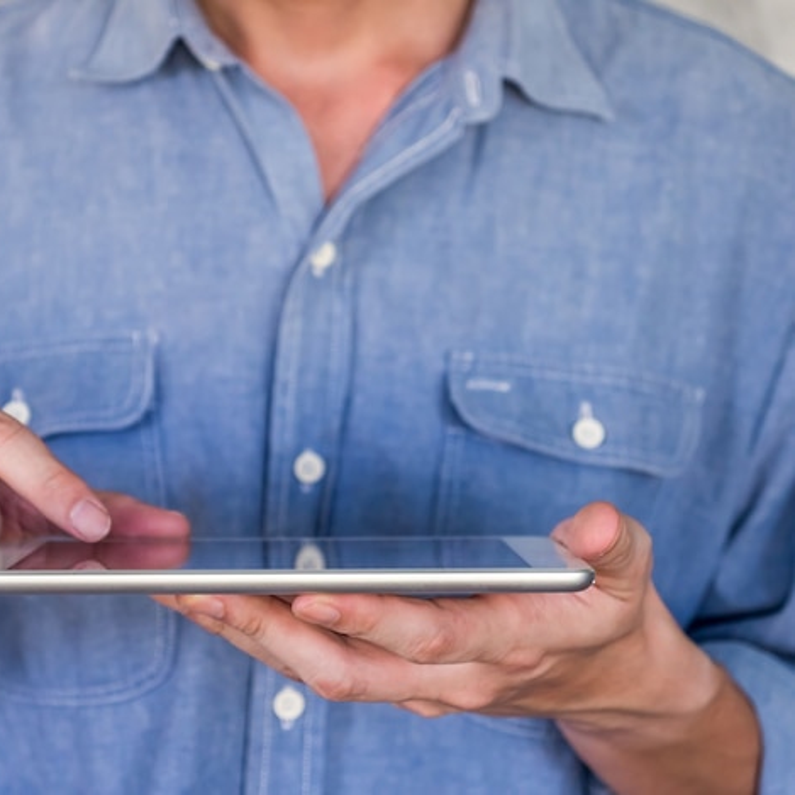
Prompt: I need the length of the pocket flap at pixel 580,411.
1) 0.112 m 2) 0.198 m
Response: 1)

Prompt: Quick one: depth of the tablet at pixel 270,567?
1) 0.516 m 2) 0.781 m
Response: 2)

